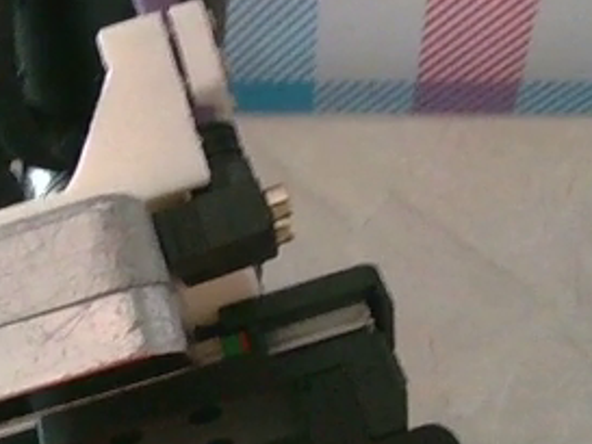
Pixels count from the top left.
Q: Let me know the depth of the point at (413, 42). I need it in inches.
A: 29.3 inches
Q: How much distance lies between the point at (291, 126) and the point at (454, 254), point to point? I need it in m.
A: 0.180 metres
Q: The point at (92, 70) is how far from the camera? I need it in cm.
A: 18.3 centimetres
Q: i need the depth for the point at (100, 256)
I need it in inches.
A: 4.3 inches
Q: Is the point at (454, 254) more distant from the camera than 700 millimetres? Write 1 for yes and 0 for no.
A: 0
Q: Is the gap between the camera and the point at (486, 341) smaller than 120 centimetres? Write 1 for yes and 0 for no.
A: 1
